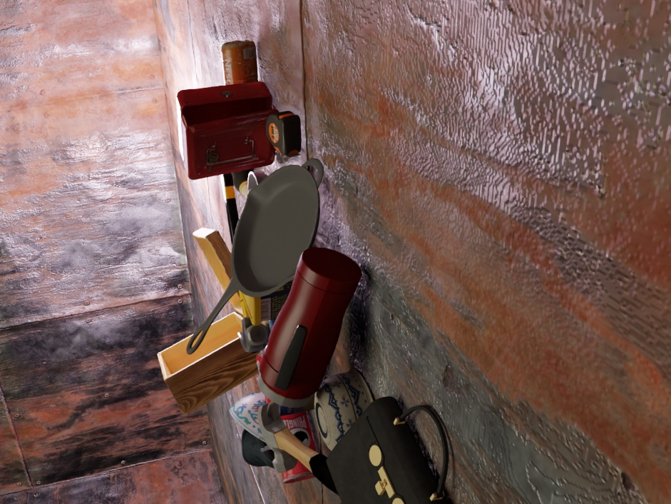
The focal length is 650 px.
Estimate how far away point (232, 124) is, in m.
1.03
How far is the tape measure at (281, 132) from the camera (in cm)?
94.6
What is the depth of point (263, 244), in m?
0.93
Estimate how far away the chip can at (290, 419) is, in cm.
119.7
